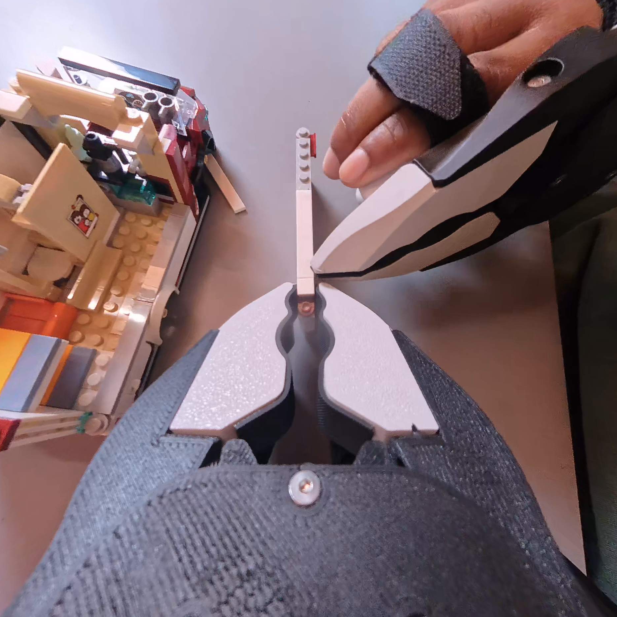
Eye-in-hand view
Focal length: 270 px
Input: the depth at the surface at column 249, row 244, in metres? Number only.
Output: 0.169
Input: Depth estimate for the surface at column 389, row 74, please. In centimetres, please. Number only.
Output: 10.0
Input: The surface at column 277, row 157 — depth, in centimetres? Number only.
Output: 19.4
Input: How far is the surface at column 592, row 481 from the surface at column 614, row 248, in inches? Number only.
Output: 5.7
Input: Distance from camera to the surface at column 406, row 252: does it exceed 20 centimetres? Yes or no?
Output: no
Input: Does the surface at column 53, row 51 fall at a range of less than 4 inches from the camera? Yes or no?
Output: no
